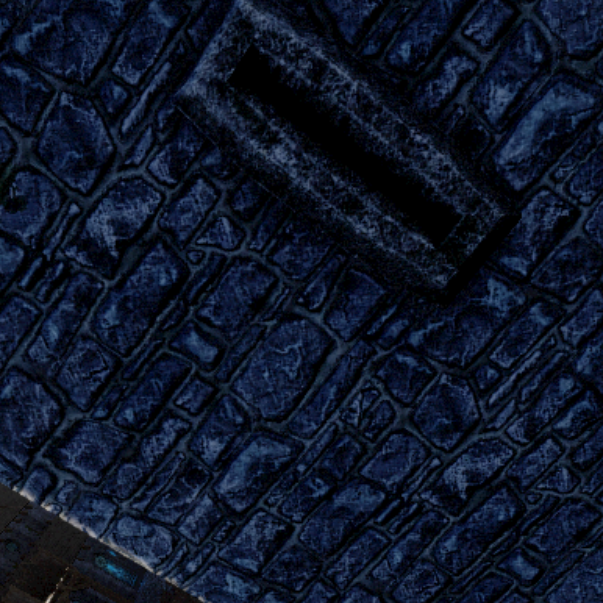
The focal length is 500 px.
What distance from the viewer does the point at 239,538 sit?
4.36m

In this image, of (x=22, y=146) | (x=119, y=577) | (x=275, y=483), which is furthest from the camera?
(x=119, y=577)

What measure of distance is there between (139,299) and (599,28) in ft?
12.6

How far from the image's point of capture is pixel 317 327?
4.04m

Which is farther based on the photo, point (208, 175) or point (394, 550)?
point (394, 550)

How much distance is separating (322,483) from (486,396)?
5.22ft

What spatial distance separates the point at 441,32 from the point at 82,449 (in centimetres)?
427

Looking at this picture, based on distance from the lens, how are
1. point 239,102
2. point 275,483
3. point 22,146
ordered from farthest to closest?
point 275,483, point 22,146, point 239,102

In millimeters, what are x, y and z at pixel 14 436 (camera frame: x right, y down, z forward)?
(-2470, 1175, 4145)

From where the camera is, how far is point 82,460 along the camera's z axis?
4.20 meters

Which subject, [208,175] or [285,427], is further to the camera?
[285,427]

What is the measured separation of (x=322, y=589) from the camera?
4480 mm

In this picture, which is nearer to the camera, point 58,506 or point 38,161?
point 38,161

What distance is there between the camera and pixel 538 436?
4249 millimetres

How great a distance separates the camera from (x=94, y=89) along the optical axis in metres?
3.70

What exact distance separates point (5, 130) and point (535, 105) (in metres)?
3.84

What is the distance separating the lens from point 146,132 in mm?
3758

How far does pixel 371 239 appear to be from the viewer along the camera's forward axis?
3711 millimetres

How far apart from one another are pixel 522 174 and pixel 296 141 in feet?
5.62

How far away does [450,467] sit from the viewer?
4.28 meters

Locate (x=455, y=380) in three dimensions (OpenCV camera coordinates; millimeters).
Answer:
(1276, 674, 4144)

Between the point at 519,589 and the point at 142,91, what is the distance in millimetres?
5346

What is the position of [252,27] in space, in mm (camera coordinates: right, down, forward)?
(-325, -1760, 3440)
